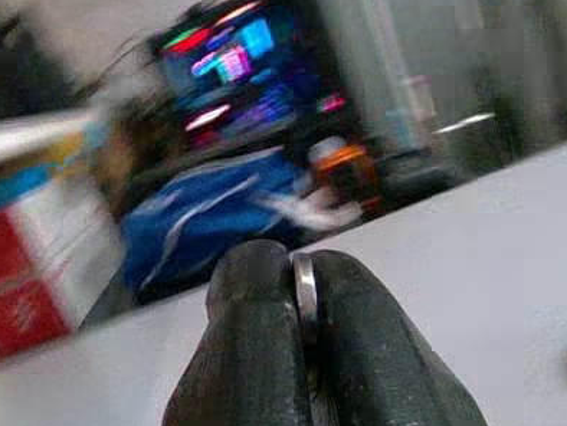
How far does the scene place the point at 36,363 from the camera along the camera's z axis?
2.483ft

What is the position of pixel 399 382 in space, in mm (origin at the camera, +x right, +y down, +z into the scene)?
(12, 18, 64)

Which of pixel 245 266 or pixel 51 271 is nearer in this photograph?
pixel 245 266

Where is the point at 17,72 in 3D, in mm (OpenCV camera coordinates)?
(-458, -241, 987)

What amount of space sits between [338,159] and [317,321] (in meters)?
0.804

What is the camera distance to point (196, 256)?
88.3 centimetres

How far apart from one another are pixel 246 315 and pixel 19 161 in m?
0.950

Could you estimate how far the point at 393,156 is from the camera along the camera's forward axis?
944 mm

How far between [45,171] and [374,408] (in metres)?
0.969

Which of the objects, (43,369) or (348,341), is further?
(43,369)

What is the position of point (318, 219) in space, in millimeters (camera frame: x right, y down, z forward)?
(49, 10, 850)

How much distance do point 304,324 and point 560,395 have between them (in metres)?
0.326

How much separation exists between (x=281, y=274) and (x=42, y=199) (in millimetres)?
895

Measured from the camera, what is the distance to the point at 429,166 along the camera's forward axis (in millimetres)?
841

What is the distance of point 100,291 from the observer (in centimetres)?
96.6

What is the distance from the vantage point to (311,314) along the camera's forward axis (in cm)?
8.3

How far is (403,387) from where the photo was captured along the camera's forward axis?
0.208 feet

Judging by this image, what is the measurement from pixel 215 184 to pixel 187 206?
5.5 cm

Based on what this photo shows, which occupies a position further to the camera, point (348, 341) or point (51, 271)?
point (51, 271)

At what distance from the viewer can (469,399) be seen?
0.067 meters

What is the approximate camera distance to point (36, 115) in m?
1.003
